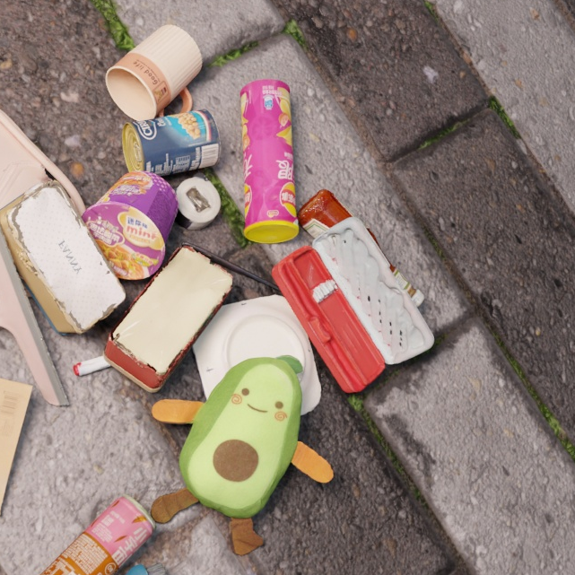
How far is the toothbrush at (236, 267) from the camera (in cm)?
108.4
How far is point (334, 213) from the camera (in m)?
1.09
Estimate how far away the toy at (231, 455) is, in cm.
97.1
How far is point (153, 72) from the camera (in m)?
1.04
